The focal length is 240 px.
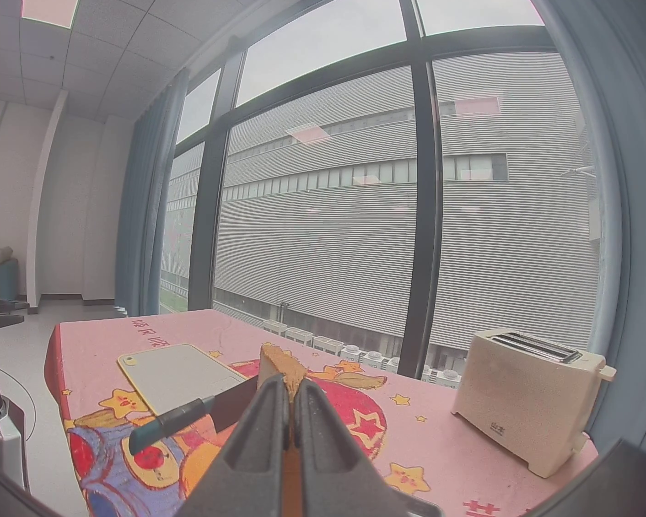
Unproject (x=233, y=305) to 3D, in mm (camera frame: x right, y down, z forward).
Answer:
(-587, 314, 1487)

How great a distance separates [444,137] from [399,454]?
0.998m

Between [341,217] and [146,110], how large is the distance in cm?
329.3

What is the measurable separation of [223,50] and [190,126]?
83.0 cm

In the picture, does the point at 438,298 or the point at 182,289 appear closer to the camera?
the point at 438,298

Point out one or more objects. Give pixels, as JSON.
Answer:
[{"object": "bread", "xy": [285, 369]}]

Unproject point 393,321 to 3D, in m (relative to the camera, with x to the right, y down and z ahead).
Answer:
(0.286, 0.252, 0.938)

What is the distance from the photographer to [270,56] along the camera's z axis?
4.762ft

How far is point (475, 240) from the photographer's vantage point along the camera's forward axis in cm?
77.3

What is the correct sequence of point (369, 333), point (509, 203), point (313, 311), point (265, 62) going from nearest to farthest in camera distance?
point (509, 203) → point (369, 333) → point (313, 311) → point (265, 62)

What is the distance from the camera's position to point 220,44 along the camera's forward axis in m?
1.589

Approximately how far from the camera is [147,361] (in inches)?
15.99

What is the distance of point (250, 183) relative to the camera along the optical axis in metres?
1.447

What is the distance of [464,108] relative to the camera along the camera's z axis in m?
0.786

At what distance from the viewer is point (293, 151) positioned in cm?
126.0

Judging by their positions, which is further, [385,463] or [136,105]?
[136,105]

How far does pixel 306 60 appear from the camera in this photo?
1.244m

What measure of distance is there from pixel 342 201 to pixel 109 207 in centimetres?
339.2
